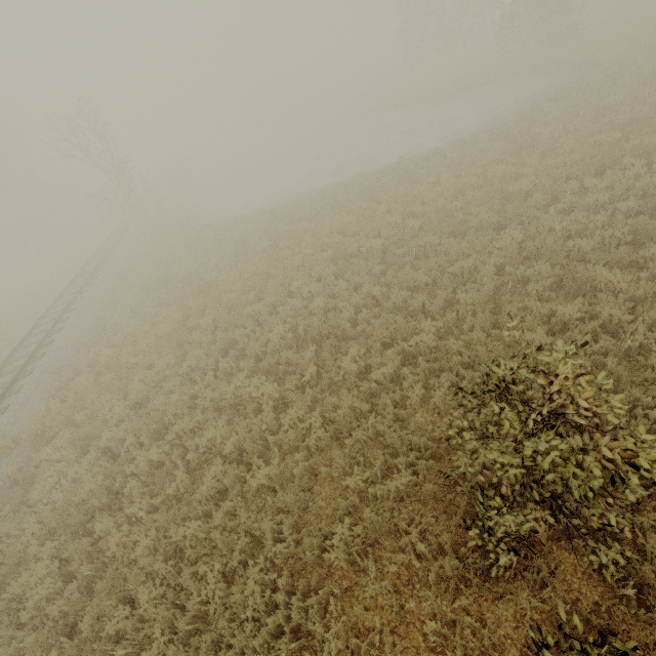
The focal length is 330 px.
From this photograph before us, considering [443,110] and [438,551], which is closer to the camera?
[438,551]

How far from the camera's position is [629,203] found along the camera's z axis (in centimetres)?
777

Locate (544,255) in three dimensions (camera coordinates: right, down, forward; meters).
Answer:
(5.15, -1.72, 7.79)

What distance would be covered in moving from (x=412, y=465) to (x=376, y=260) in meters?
6.62

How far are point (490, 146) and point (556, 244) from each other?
8.11 m

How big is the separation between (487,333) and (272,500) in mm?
5369

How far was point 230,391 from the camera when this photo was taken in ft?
24.9

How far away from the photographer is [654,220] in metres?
7.36

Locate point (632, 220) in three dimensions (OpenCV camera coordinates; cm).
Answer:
(666, -234, 716)

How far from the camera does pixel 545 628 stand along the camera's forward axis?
11.9 ft

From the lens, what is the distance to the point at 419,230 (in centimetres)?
1128

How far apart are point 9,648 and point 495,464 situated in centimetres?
810

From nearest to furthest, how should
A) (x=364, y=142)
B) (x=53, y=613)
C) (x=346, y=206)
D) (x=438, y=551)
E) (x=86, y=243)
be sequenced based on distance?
1. (x=438, y=551)
2. (x=53, y=613)
3. (x=346, y=206)
4. (x=364, y=142)
5. (x=86, y=243)

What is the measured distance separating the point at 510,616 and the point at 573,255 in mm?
7265

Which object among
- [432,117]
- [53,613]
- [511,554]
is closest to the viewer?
[511,554]

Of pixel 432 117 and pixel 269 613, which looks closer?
pixel 269 613

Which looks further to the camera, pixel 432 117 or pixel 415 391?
pixel 432 117

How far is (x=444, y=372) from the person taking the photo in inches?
260

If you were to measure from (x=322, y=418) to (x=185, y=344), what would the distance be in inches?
227

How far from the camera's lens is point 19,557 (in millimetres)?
6449

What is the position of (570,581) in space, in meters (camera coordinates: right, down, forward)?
(2.82, 2.96, 3.82)

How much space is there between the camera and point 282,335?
8820 millimetres

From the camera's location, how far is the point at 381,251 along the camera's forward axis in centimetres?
1093
